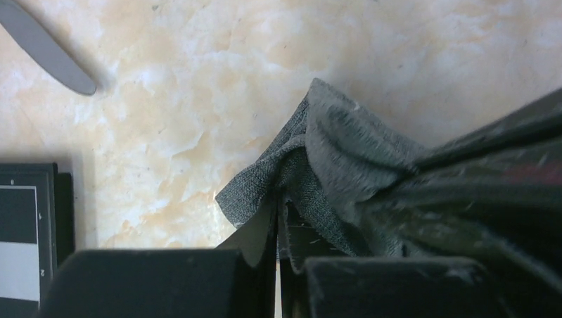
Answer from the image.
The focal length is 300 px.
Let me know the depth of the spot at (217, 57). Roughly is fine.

approx. 179 mm

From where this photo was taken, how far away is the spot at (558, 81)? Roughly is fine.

approx. 144 mm

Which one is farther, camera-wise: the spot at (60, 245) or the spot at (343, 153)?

the spot at (60, 245)

